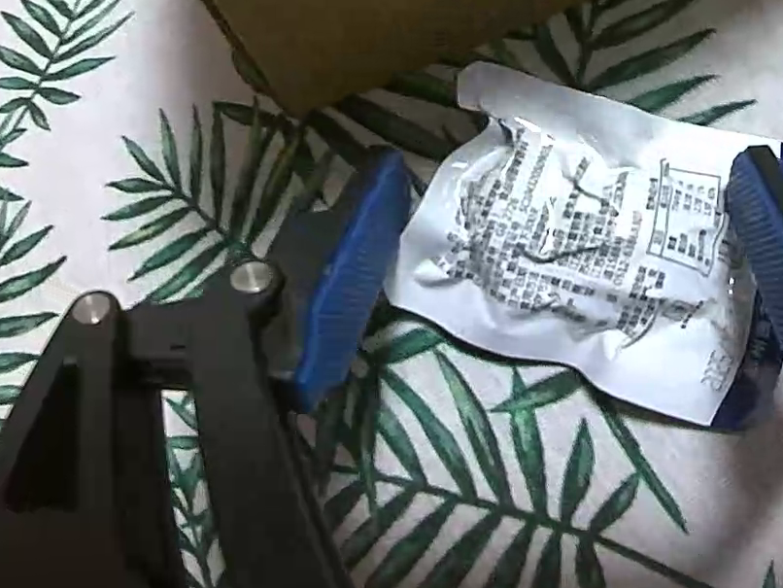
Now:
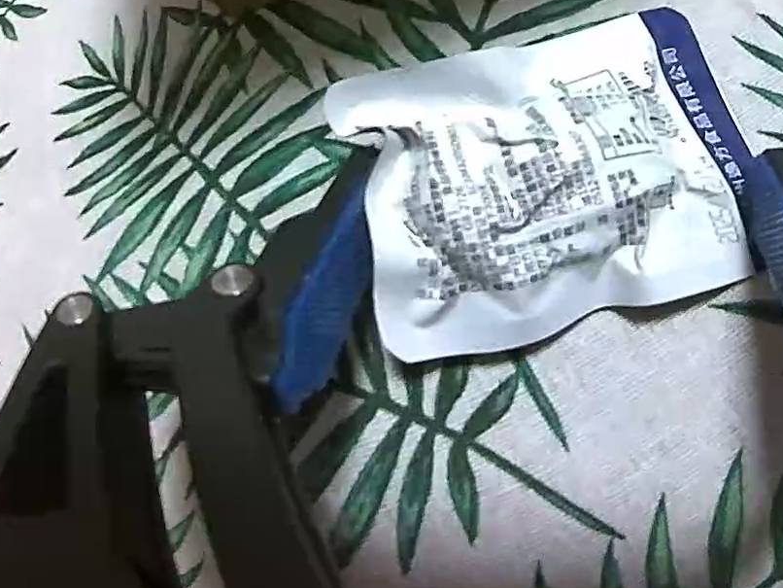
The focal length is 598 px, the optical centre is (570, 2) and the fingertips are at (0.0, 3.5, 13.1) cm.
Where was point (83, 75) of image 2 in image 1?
[132, 176]
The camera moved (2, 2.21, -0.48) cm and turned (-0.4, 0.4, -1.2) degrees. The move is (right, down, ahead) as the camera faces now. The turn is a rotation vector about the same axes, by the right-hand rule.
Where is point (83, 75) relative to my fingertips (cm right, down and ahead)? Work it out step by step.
In image 1: (132, 176)
Lens distortion: too large to triangulate
Estimated depth ≈ 12.6 cm
Right of the camera ≈ -13.8 cm
Down from the camera ≈ 2.1 cm
From the fingertips = (right, down, depth) − fingertips = (-13.8, 2.1, 12.6) − (0.0, 3.5, 13.1) = (-13.8, -1.4, -0.5) cm
Between the fingers? no
